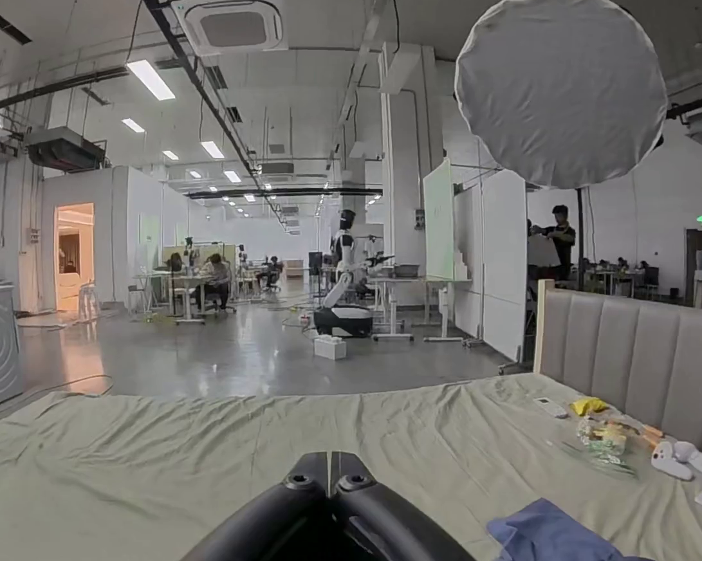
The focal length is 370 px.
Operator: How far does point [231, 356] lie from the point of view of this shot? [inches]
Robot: about 142.5 inches
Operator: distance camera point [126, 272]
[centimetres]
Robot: about 636.4 centimetres
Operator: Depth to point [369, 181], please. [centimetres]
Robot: about 837.2 centimetres
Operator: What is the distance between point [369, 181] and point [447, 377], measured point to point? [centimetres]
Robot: about 632.8 centimetres
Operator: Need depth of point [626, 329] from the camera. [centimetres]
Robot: about 92.0 centimetres
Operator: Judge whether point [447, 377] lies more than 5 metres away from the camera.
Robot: nope
